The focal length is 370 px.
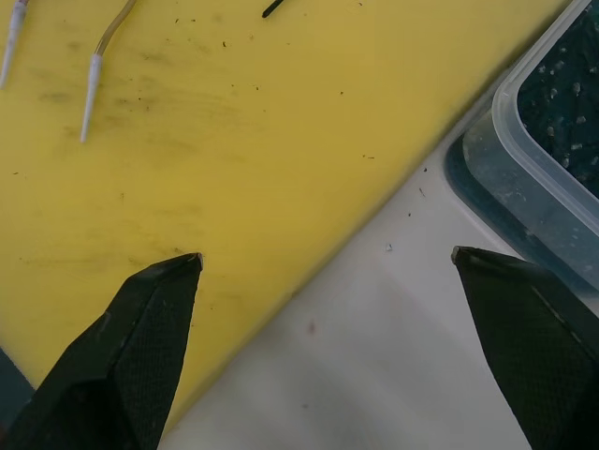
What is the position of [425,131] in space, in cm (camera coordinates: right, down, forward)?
(6.4, -4.6, 18.3)

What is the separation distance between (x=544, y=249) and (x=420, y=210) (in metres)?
0.07

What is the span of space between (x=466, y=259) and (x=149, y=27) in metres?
0.17

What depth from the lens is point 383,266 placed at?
175mm

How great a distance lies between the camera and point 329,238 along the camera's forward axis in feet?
0.52

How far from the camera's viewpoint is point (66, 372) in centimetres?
5.8

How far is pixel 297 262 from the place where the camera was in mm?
153

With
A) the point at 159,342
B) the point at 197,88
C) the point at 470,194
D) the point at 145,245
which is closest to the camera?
the point at 159,342

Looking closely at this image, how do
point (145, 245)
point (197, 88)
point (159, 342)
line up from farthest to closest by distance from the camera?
point (197, 88), point (145, 245), point (159, 342)

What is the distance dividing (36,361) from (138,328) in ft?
0.30

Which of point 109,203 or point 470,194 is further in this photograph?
point 470,194

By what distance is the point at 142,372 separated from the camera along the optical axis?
2.61 inches

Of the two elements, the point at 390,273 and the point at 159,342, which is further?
the point at 390,273

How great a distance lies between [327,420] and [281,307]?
0.169 ft

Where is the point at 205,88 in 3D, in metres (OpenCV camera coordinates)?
(-0.042, -0.061, 0.166)

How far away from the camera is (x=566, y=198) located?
0.15 meters

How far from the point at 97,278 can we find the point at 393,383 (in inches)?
5.13

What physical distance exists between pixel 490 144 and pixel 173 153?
145 mm

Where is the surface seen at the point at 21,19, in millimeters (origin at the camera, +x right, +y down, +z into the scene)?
(-121, -90, 161)

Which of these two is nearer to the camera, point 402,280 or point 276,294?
point 276,294

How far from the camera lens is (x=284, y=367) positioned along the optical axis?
0.15 m

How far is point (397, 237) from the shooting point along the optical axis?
0.18 meters

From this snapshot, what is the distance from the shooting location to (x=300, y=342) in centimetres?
15.8
